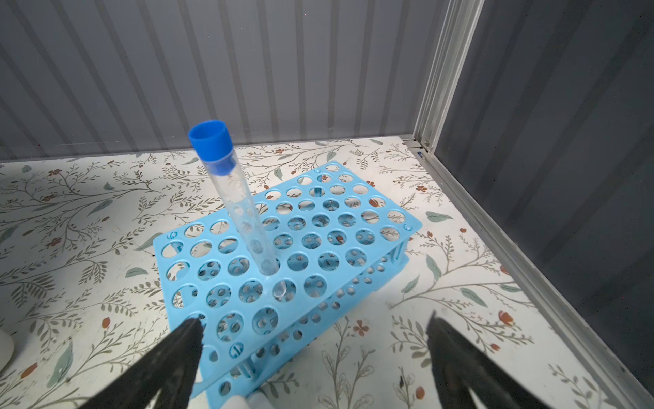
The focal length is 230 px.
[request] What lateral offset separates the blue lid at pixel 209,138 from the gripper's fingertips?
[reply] left 4.0 cm
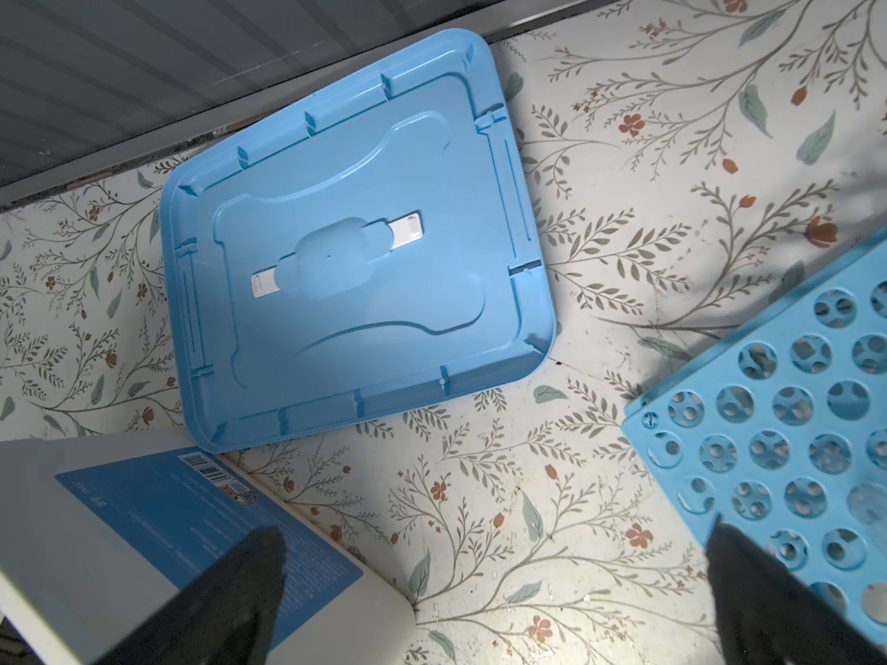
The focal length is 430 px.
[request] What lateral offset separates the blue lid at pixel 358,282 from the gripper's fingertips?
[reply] left 10.5 cm
